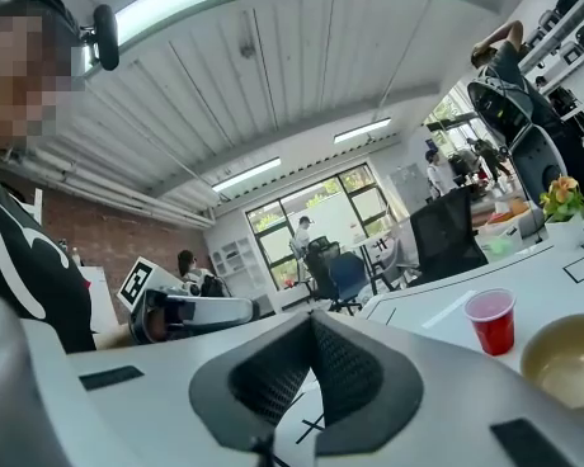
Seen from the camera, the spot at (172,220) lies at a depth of three hundred thirty-three centimetres.
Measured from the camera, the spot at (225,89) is one hundred seventy-one centimetres away.
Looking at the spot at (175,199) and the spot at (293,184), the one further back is the spot at (293,184).
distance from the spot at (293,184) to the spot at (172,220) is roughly two hundred seventy-five centimetres
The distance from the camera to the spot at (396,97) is two hundred sixty-two centimetres.
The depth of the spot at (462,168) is three hundred ninety-one centimetres.
